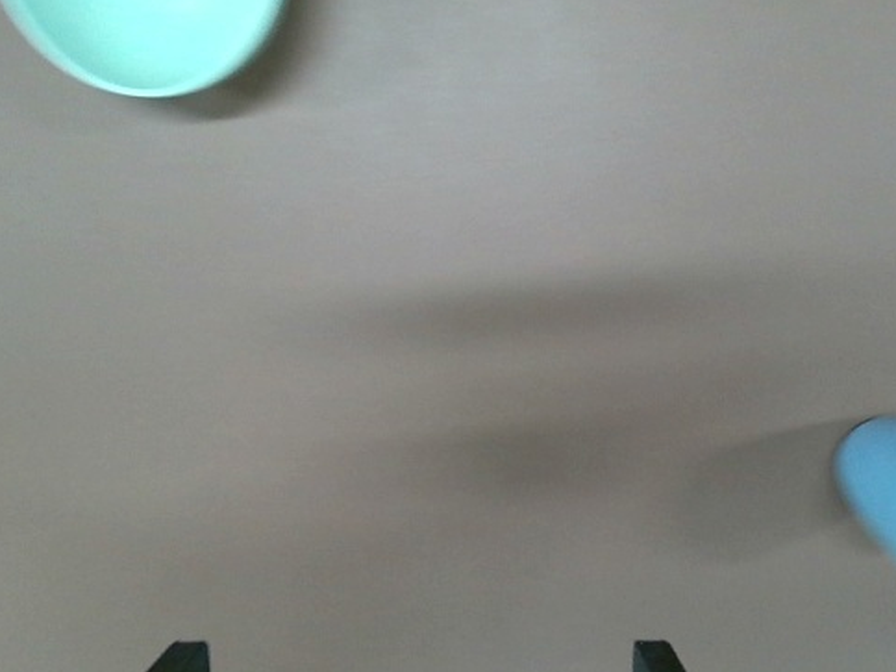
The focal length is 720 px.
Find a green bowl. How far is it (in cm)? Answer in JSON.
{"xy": [134, 10], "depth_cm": 36.6}
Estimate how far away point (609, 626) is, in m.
0.476
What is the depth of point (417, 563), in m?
0.466
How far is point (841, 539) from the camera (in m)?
0.454
